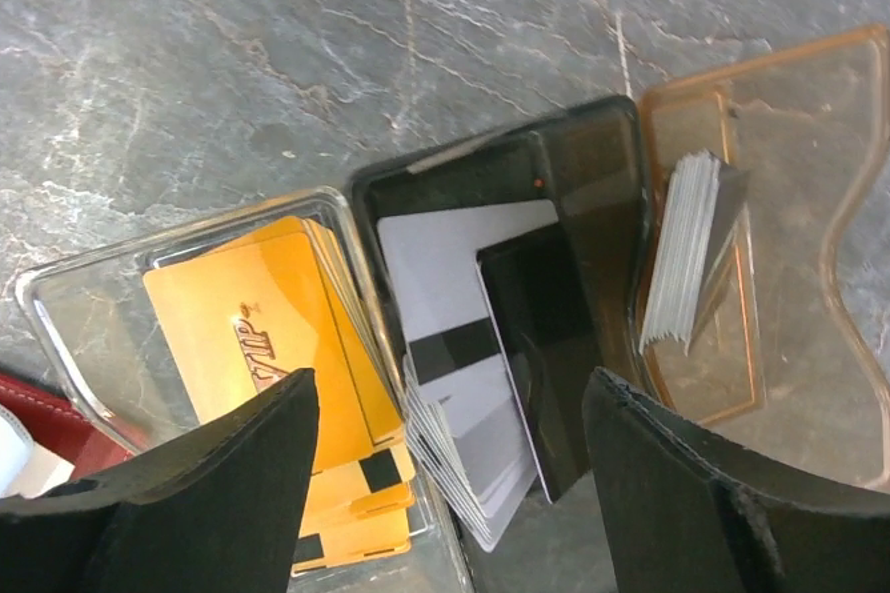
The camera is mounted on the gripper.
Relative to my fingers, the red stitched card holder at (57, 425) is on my left.
